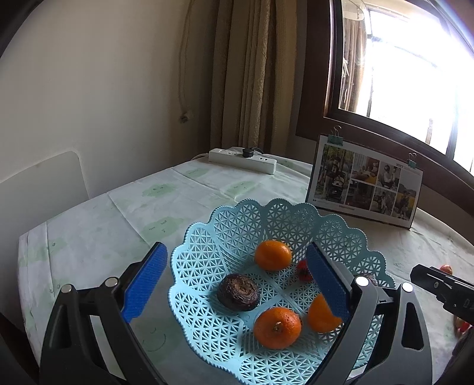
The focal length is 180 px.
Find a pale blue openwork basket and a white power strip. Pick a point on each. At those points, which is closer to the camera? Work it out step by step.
Pale blue openwork basket: at (218, 248), depth ≈ 19.5 cm
White power strip: at (259, 163), depth ≈ 46.4 cm
Depths: 19.5 < 46.4
Answer: pale blue openwork basket
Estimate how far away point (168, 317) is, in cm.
13.7
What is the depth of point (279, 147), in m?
0.763
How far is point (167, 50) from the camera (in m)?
0.517
